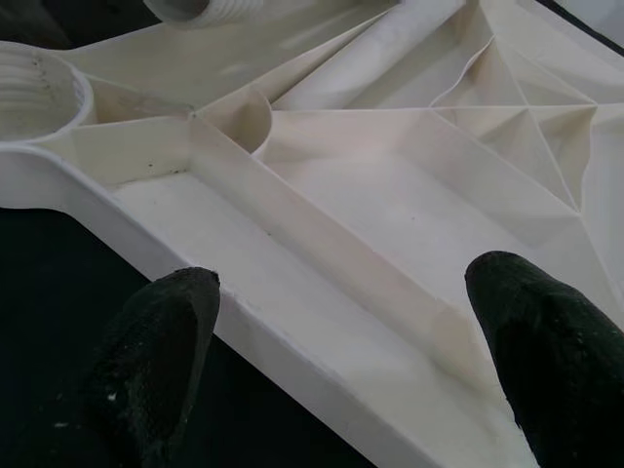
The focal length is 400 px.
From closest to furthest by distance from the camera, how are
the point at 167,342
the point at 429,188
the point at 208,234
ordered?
1. the point at 167,342
2. the point at 208,234
3. the point at 429,188

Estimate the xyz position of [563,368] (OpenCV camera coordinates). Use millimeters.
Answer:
(40, 22, 63)

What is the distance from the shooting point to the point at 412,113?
0.648ft

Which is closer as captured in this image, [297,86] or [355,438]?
[355,438]

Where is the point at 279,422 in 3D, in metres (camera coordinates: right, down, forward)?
(-0.010, 0.062, 0.127)

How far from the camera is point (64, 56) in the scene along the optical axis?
16.1cm

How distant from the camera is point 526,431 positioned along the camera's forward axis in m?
0.074

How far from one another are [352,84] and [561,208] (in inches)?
4.60

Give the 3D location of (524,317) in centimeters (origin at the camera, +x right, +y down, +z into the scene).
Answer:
(3.9, 1.6, 7.4)

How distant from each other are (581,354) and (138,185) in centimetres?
14.7

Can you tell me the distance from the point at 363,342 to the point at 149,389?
89 mm

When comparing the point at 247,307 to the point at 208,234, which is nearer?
the point at 247,307

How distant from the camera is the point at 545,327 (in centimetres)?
6.7

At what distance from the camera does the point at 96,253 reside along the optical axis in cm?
14.2

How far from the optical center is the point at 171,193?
0.157 m

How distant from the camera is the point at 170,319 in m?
0.073

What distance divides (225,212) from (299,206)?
0.101 ft

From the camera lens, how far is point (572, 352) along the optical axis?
0.061m

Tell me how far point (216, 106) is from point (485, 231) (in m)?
0.137

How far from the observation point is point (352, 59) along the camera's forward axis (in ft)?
0.657

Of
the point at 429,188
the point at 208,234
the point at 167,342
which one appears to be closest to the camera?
the point at 167,342

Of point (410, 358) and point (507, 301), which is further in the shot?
point (410, 358)

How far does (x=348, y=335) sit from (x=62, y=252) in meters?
0.105
